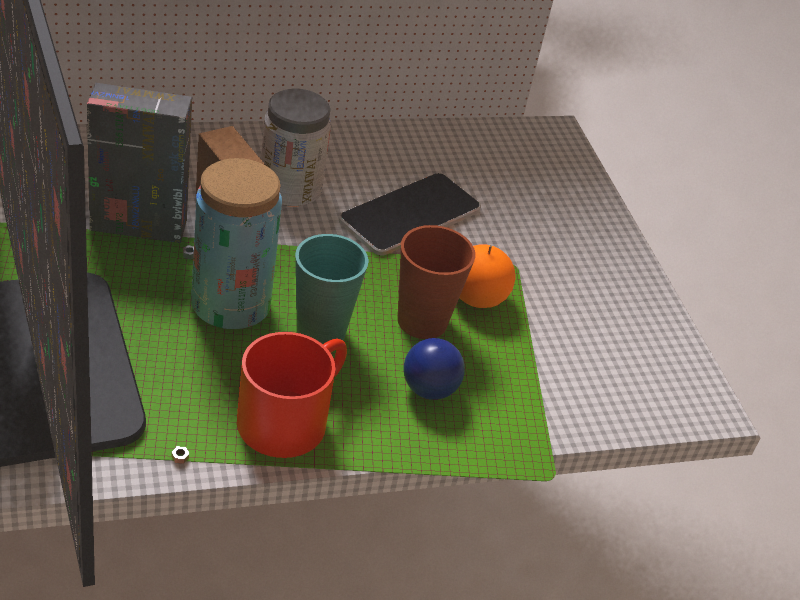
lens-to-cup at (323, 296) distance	1.14 meters
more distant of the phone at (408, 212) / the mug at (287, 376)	The phone
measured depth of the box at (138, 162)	1.21 meters
